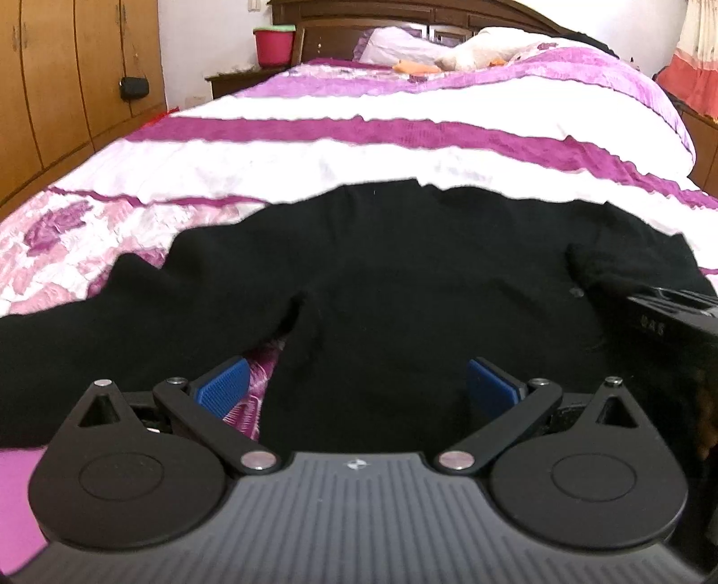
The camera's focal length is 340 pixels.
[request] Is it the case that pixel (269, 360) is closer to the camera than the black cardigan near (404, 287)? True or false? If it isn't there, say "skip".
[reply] true
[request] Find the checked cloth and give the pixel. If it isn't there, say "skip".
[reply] skip
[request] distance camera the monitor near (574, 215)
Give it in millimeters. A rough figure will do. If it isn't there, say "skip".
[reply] skip
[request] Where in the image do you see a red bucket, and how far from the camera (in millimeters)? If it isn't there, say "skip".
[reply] (273, 45), 1559 millimeters
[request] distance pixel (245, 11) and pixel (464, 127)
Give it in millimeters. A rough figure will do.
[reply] 2037 millimeters
